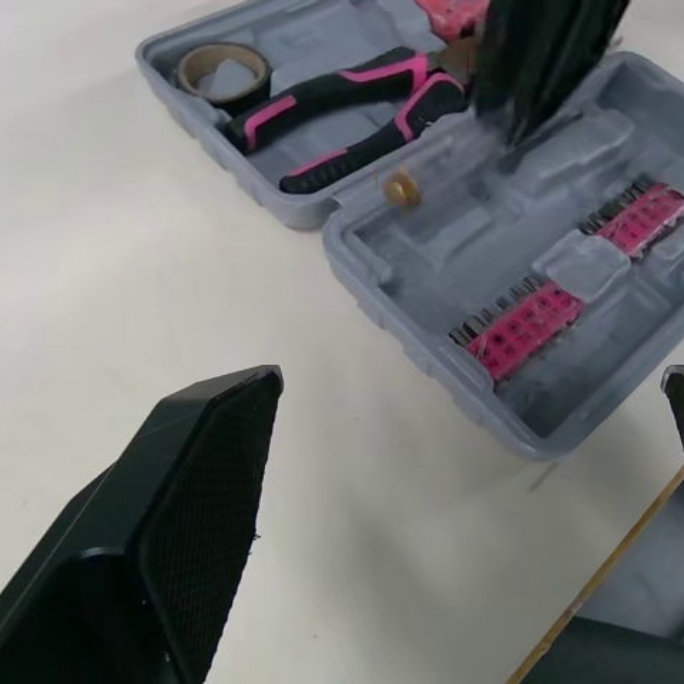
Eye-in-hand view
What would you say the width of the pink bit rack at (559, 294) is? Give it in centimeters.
Approximately 1.9 centimeters.

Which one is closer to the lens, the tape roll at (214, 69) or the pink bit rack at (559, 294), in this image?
Closer: the pink bit rack

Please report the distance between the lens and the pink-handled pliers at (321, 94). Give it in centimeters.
Close to 24.4 centimeters.

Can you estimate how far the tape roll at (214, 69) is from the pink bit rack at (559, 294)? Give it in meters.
Close to 0.187 meters.

